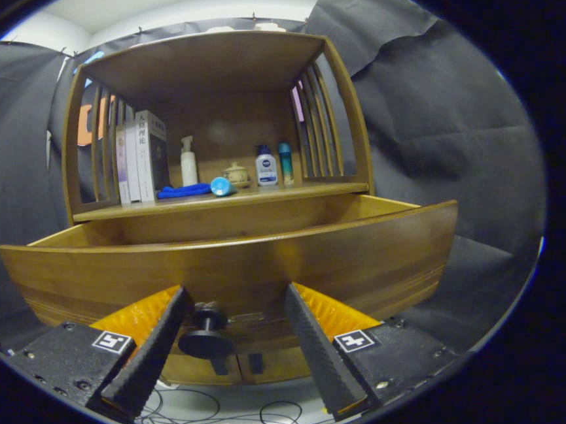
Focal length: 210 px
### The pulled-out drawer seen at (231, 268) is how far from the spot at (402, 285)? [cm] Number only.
17.9

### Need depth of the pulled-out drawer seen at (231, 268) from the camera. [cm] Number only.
13.5

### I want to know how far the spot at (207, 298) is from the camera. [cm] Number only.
13.6

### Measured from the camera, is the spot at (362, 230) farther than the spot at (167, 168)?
Nope

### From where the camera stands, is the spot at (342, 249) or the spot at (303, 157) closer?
spot at (342, 249)

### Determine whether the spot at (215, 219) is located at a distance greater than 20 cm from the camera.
Yep

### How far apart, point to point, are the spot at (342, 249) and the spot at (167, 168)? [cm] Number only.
60.7

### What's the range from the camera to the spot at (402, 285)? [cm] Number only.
18.5

